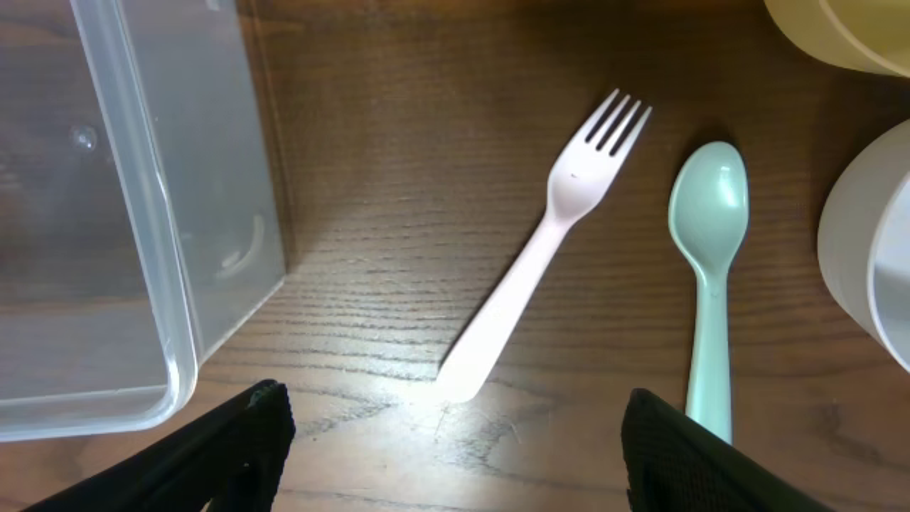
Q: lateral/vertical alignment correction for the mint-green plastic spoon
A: 0.108 m right, 0.012 m up.
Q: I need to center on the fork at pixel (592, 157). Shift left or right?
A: Right.
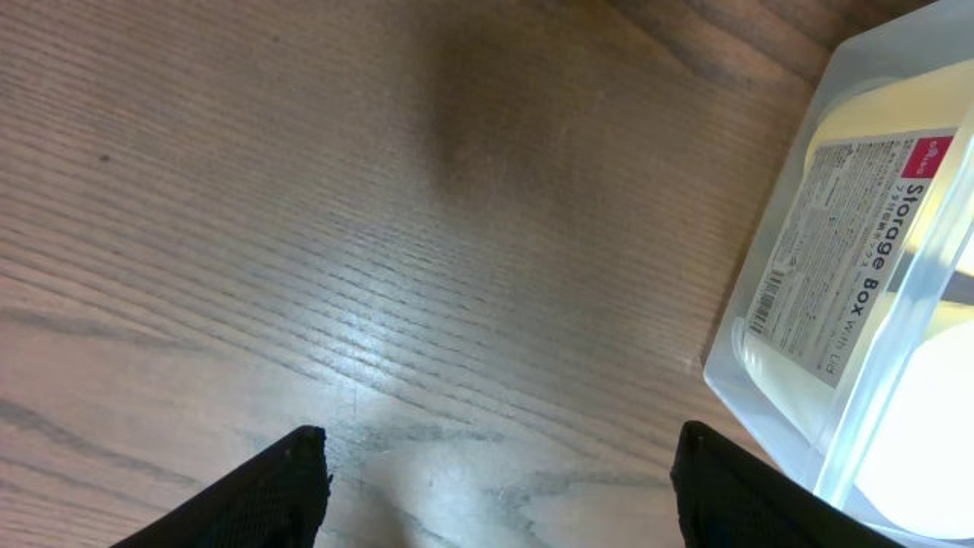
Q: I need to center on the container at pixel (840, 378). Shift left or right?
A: Right.
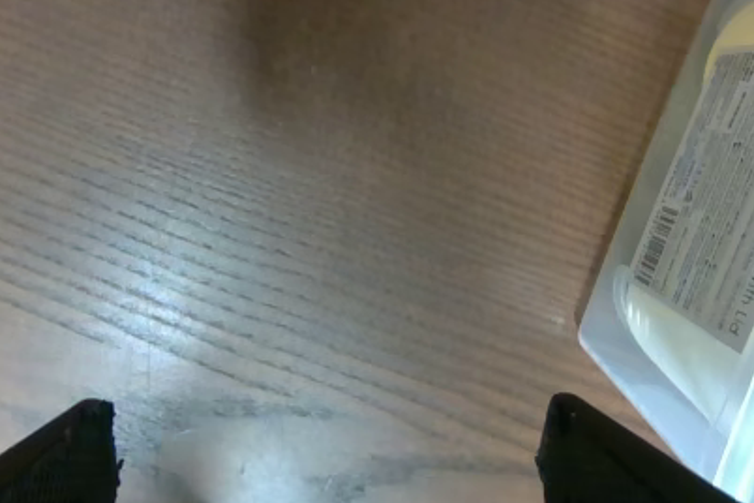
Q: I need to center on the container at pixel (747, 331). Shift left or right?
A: Right.
